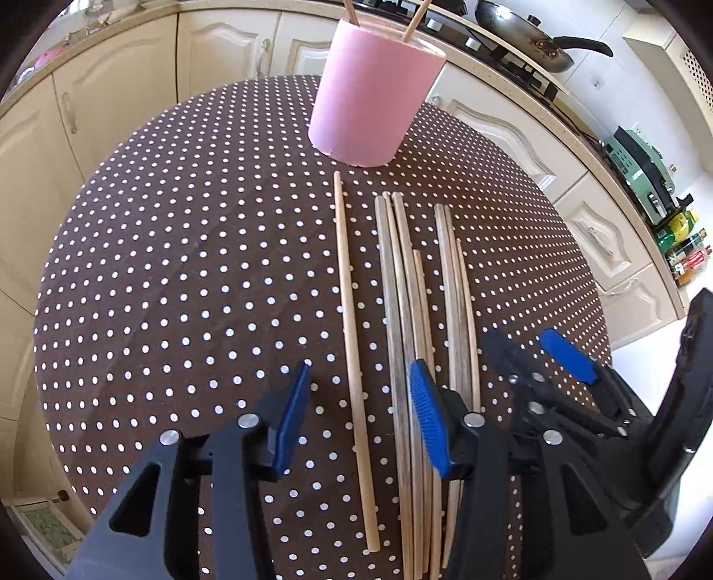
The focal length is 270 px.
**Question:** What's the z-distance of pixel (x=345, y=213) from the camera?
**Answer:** 17.8 centimetres

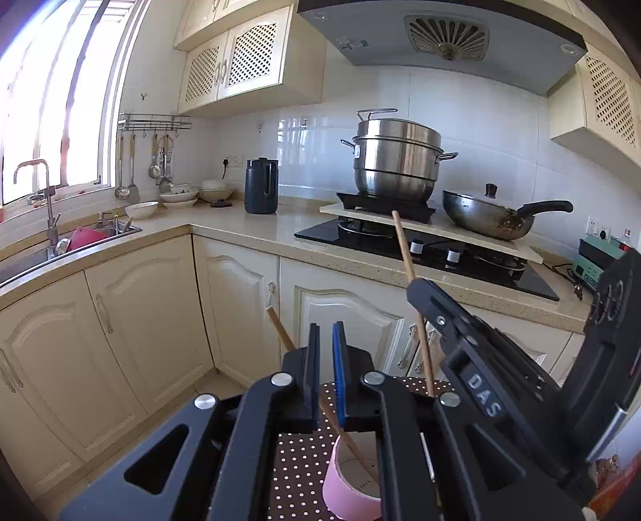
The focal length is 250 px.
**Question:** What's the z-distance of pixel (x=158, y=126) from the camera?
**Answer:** 94.9 centimetres

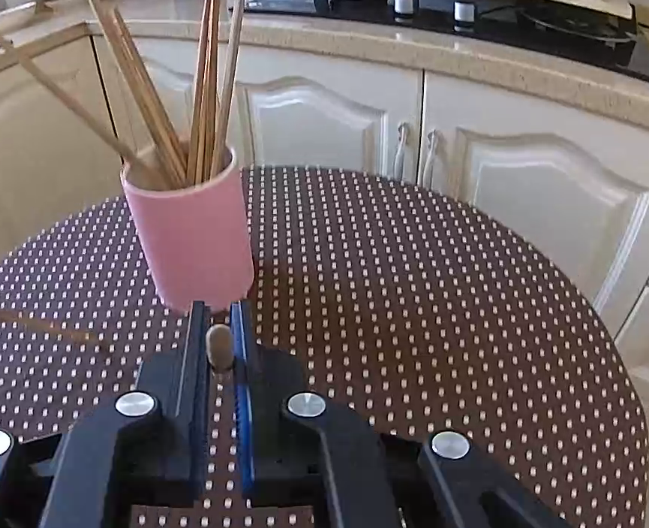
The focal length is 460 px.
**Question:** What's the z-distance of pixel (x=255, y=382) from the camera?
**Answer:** 9.0 centimetres

